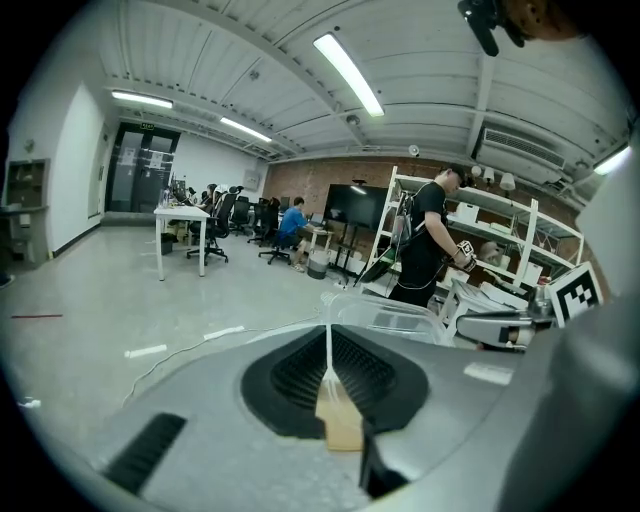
If I drew a straight line from the spot at (x=294, y=160) to the spot at (x=248, y=130), how long would it be in m?
1.6 metres
At what distance from the camera does the spot at (x=394, y=197) appear in m?
2.1 metres
Estimate the distance from the camera to the spot at (x=329, y=279). Measure in m.
2.5 metres
I want to know how far the spot at (x=331, y=192) is from the camera. Measure in m.
2.8 metres
What depth does the camera see the spot at (x=206, y=205) at in m?
2.4 metres
